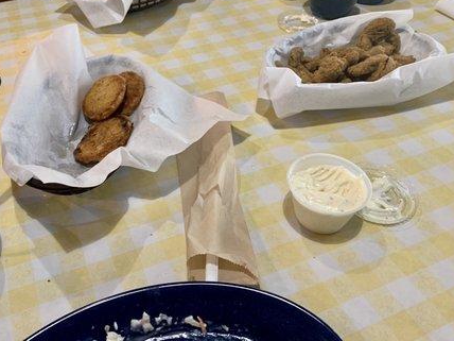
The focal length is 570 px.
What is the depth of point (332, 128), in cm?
67.1
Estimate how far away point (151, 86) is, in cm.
64.8
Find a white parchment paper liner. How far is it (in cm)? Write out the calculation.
Pixel: (66, 124)
Edge pixels: (6, 114), (244, 116)
Apparent size = √((244 - 6)² + (116 - 114)²) = 238 px
Actual size ≈ 26.3 cm
Depth = focal length × actual size / apparent size = 570 × 26.3 / 238 = 63.0 cm
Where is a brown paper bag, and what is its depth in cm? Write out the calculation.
Pixel: (215, 207)
Edge pixels: (207, 95), (224, 279)
Apparent size = √((224 - 207)² + (279 - 95)²) = 185 px
Actual size ≈ 18.1 cm
Depth = focal length × actual size / apparent size = 570 × 18.1 / 185 = 55.8 cm
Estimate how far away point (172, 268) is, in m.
0.526
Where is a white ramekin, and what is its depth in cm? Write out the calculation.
Pixel: (316, 210)
Edge pixels: (322, 233), (326, 154)
Apparent size = √((326 - 322)² + (233 - 154)²) = 79 px
Actual size ≈ 7.4 cm
Depth = focal length × actual size / apparent size = 570 × 7.4 / 79 = 53.4 cm
